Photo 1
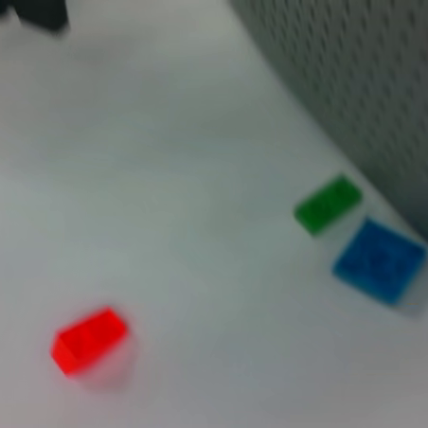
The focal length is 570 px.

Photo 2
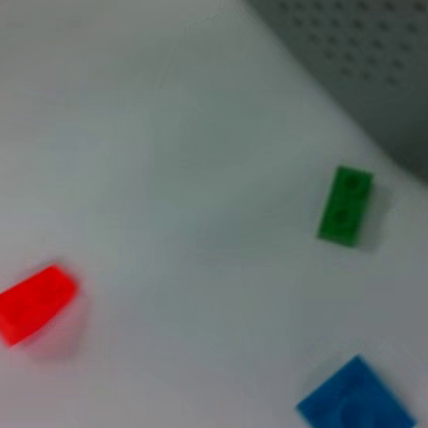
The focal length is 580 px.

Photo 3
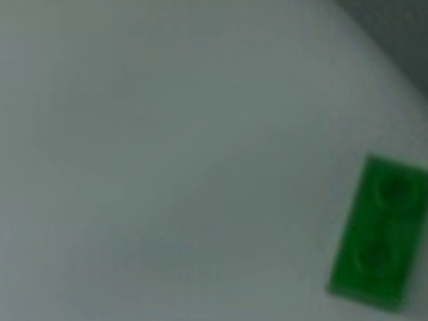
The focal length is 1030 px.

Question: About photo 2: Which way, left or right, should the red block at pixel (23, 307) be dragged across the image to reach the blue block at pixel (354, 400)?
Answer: Right

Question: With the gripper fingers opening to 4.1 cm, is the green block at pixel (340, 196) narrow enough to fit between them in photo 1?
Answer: Yep

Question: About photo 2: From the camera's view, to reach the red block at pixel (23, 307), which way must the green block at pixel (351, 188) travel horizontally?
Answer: Left

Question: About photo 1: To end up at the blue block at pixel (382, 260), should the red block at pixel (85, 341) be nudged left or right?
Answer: Right

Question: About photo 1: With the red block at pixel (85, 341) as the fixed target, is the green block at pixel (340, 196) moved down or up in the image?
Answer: Down

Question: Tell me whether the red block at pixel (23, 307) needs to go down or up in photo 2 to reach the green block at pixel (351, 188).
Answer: Up

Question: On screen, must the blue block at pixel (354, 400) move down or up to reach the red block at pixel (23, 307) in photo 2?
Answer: Up

